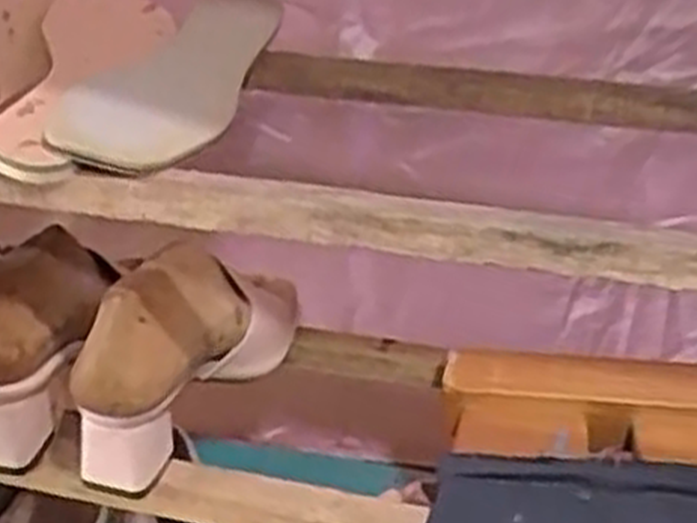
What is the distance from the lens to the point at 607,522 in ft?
2.096

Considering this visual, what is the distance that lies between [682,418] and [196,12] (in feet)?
1.342

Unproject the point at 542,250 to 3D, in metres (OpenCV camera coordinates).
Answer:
(0.093, -0.005, 0.549)

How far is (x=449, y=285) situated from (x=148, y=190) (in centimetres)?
56.4

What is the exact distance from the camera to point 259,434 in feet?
3.746

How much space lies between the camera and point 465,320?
1.148m

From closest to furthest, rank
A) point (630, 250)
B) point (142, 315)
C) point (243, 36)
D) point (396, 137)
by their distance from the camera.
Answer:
point (630, 250)
point (142, 315)
point (243, 36)
point (396, 137)

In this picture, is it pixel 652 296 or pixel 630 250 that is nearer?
pixel 630 250

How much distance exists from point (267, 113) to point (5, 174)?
1.489ft

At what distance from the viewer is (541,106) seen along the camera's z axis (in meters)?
0.683

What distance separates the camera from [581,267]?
55.2cm

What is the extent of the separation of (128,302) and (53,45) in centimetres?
18.1

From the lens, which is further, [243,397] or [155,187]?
[243,397]

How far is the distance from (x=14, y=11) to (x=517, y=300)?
584 millimetres

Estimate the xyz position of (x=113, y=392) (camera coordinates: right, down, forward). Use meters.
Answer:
(-0.135, 0.076, 0.635)

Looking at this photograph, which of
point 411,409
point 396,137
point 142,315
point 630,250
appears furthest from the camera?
point 411,409

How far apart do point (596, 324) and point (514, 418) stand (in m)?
0.388

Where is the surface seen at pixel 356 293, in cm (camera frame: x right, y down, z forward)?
(0.7, 3.1, 110.6)

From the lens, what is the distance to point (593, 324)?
1099 millimetres

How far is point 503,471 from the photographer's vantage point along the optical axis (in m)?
0.675

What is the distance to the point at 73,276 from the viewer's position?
2.393 feet

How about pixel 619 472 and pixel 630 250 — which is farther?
pixel 619 472

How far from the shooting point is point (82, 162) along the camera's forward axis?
590 mm
